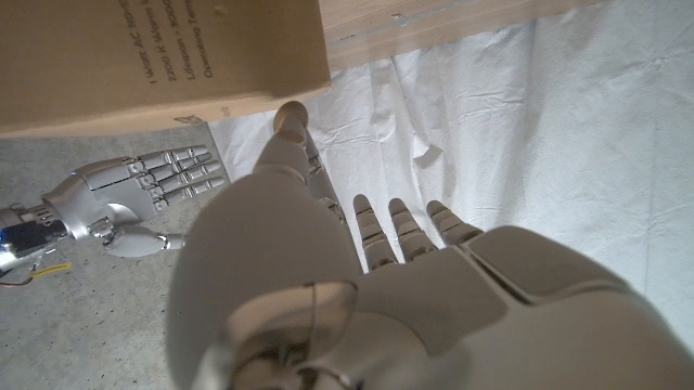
Query: How far is point (130, 106) from where the picture was taken? In cm, please. Use a full sentence.
Result: Point (130, 106) sits 11.0 centimetres from the camera.
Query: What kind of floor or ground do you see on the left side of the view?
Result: Speckled grey, like concrete
Query: How far into the scene is the box seen at (152, 60), counting from the camera? In cm, please. Use a full sentence.
Result: Judging by eye, the box seen at (152, 60) is 11.1 centimetres from the camera.
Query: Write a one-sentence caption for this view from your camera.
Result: Two robotic hands reach out near a cardboard box, with a white cloth alongside.
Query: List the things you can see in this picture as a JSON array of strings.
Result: ["cardboard box", "silver robotic hand", "grey robotic hand", "white cloth", "concrete floor", "yellow tag or strip"]
